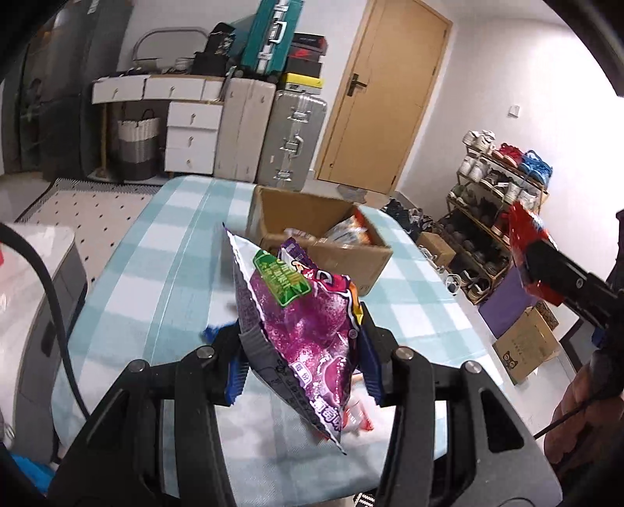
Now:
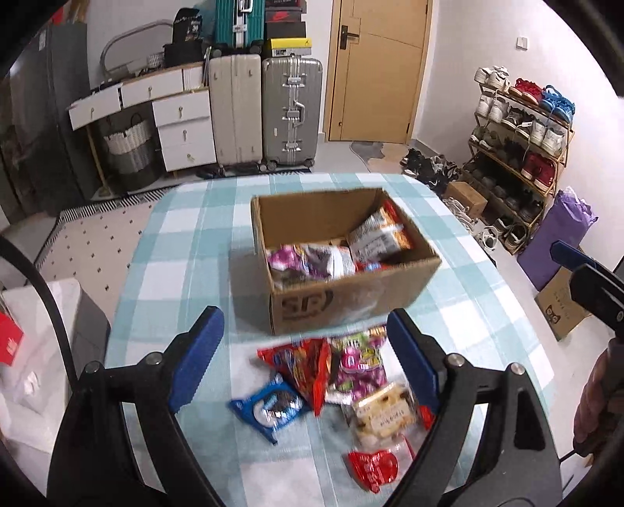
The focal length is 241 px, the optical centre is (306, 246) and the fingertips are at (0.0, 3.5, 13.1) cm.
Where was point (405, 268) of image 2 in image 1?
[363, 248]
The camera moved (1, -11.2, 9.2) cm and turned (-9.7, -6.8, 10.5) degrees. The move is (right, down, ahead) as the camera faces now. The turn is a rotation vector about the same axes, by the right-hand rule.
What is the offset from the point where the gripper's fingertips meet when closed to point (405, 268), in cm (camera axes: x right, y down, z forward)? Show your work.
Match in image 1: (363, 248)
Lens distortion: small
Without the rotation = (363, 248) rotated by (9.7, 6.8, -10.5) degrees = (391, 193)
Disparity in y = 193 - 268 = -75 px
Pixels from centre = 193 - 246 = -53 px
Depth = (focal length × move down - pixels from centre × move ahead) / disparity = (241 × (-11.2) - (-53) × 9.2) / (-75) = (-2699.2 - (-487.6)) / (-75) = -2211.6 / (-75) = 29.5 cm
Right of the camera ≈ 13.0 cm
Down from the camera ≈ 2.9 cm
From the fingertips = (right, down, depth) - fingertips = (13.0, 2.9, 29.5) - (0.0, 3.5, 13.1) = (13.0, -0.6, 16.4) cm
Between the fingers? no
